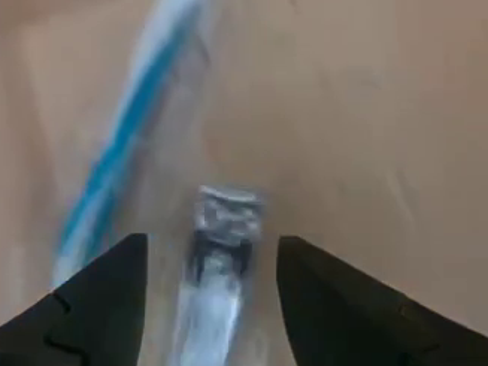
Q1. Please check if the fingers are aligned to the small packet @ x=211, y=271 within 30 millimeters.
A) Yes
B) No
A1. A)

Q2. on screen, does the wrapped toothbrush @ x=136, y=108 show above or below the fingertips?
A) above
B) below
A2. A)

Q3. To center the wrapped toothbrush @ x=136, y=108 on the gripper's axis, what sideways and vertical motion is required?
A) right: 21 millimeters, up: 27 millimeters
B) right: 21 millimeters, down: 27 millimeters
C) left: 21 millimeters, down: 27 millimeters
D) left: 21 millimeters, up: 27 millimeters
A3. D)

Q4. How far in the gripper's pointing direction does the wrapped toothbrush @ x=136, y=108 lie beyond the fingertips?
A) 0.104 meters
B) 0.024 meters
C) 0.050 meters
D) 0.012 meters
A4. B)

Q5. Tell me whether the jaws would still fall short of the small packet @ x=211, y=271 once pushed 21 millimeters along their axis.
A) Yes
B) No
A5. B)

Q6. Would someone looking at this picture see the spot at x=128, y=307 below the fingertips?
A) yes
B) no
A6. A)

